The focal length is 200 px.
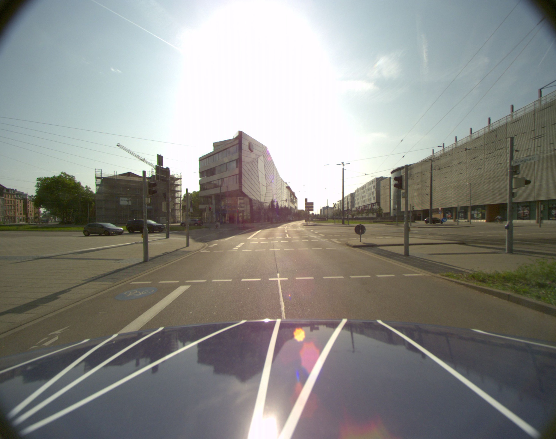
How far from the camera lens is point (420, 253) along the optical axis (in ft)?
28.4

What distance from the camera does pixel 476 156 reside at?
54.8 meters

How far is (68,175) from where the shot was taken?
217ft

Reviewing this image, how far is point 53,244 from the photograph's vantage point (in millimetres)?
12978

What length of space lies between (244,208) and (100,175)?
128ft

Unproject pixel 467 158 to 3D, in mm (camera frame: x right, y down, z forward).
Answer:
(50942, -17057, 52841)

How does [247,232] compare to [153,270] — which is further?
[247,232]

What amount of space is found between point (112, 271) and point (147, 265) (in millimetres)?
1073

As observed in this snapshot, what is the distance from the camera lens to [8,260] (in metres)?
7.88

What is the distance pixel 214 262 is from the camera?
7.89 metres

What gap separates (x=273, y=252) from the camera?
9875 millimetres

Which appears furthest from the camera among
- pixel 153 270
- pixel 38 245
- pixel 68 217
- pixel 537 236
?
pixel 68 217

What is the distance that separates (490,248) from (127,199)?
69856 millimetres

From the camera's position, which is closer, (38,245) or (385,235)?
(38,245)

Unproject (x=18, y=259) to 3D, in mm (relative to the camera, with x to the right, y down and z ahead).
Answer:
(-10815, 1557, 8107)

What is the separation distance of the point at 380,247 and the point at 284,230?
638 inches

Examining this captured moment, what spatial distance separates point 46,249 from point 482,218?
7481 centimetres

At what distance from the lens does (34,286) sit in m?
4.99

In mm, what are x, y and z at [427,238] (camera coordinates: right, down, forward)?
(11372, 1267, 14959)

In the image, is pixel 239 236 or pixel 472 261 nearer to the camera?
pixel 472 261

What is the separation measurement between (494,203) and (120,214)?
9706 cm

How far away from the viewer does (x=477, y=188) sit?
50509 mm

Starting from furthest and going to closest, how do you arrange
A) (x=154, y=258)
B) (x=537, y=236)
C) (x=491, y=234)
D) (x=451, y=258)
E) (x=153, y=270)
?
(x=491, y=234)
(x=537, y=236)
(x=154, y=258)
(x=451, y=258)
(x=153, y=270)
